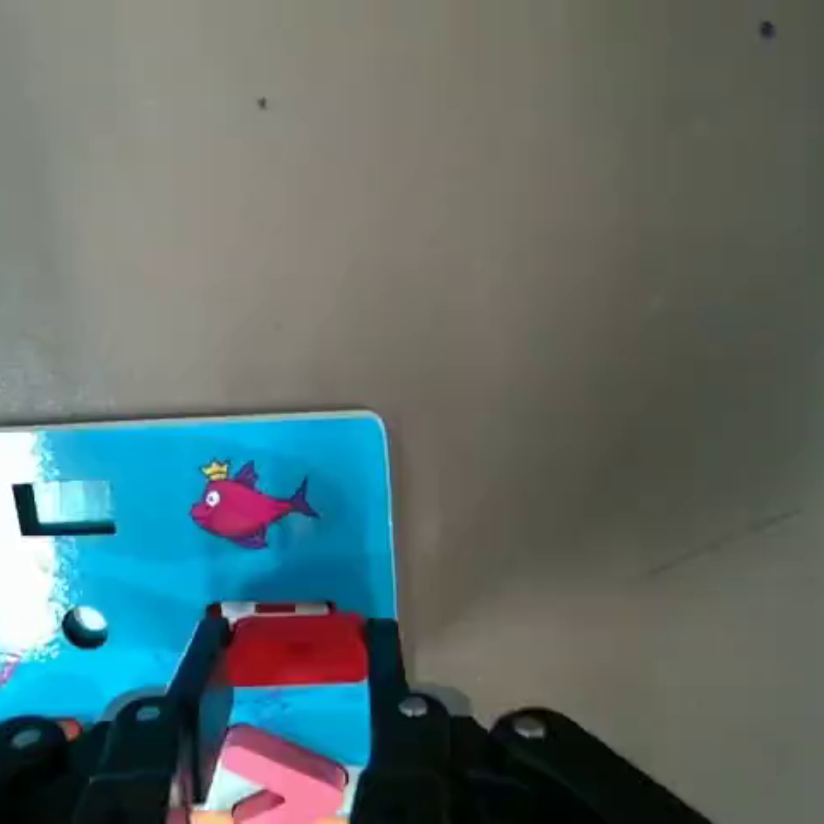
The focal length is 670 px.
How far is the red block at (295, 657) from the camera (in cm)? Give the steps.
Actual size: about 1.5 cm
Opposite edges: (294, 617), (297, 684)
Size in the image = sqrt((297 - 294)^2 + (684 - 617)^2) = 67 px
Depth = focal length * actual size / size in the image = 670 * 1.5 / 67 = 15.0 cm
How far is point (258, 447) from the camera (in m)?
0.16
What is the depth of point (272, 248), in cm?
14.9
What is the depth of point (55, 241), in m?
0.15
